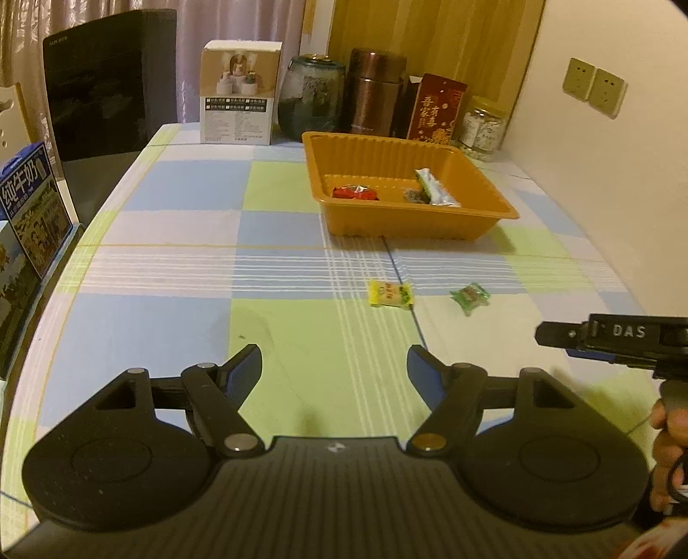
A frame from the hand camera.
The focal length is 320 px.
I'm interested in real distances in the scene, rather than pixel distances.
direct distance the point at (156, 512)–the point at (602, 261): 683 mm
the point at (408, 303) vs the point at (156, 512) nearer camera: the point at (156, 512)
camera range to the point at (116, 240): 315 mm
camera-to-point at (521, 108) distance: 645 mm
